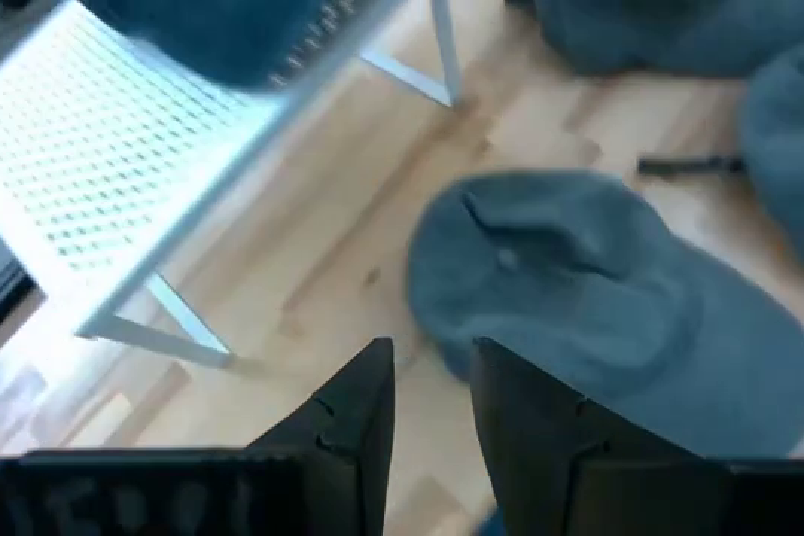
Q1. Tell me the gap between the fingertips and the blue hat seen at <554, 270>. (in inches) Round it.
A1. My estimate: 11 inches.

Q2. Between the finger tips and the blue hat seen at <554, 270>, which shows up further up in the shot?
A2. In the shot, the blue hat seen at <554, 270> appears further up.

